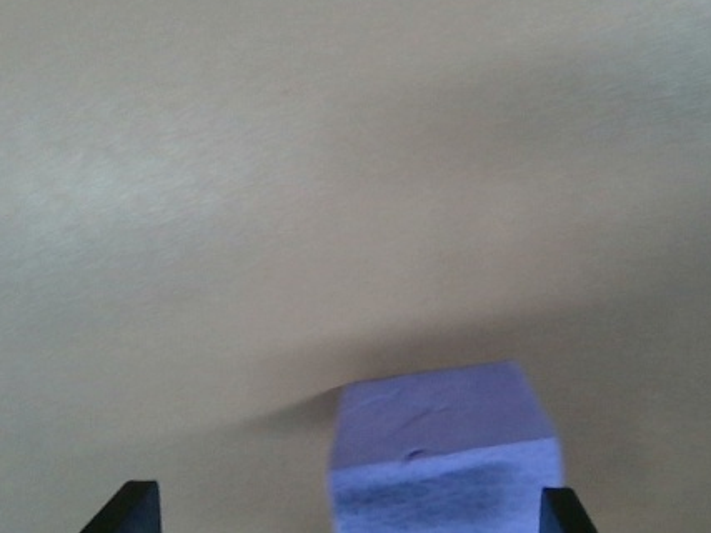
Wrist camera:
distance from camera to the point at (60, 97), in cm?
~20.9 cm

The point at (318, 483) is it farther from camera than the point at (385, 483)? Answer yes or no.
yes

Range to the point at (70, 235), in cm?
~21.7 cm

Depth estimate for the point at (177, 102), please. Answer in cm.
~20.7 cm

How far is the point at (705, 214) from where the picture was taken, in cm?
~20.1 cm

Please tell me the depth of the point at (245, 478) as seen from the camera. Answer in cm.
~22.7 cm

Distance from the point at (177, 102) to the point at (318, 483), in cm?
~13.6 cm

